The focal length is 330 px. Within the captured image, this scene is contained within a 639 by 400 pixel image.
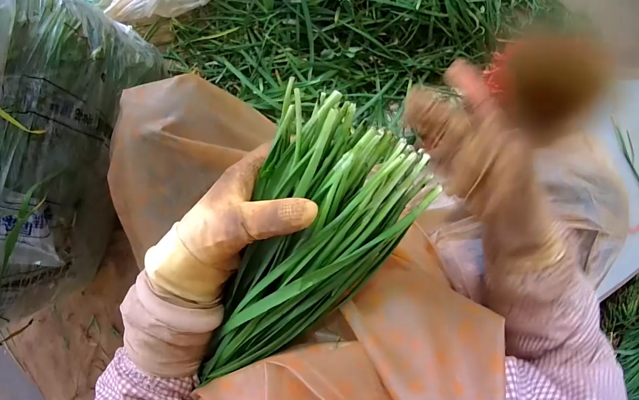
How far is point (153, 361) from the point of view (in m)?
0.22

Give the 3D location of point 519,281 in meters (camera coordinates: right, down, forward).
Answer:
(0.180, 0.068, 0.249)

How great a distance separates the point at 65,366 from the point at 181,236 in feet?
2.73

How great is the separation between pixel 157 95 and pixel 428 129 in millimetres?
242

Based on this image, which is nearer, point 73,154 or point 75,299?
point 73,154

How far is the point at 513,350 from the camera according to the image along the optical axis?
0.27 m

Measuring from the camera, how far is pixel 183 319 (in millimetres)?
216

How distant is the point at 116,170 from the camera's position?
10.19 inches

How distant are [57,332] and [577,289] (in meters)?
1.06

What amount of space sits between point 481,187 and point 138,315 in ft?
0.98

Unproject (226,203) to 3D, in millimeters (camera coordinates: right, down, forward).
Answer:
(-64, 2, 222)

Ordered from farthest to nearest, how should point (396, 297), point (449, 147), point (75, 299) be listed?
point (75, 299)
point (449, 147)
point (396, 297)

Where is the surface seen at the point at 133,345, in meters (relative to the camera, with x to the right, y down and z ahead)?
(-0.156, 0.120, 0.225)

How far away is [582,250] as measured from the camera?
27.6 cm

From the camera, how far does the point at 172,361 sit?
230 mm

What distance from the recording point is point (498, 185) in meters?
0.24

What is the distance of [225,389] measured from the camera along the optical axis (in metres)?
0.20

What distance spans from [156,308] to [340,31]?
0.61 m

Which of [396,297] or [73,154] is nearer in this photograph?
[396,297]

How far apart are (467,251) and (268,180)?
0.914ft

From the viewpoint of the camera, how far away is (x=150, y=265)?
0.22m

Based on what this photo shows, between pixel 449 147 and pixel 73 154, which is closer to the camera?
pixel 449 147

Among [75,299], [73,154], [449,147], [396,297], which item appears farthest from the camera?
[75,299]
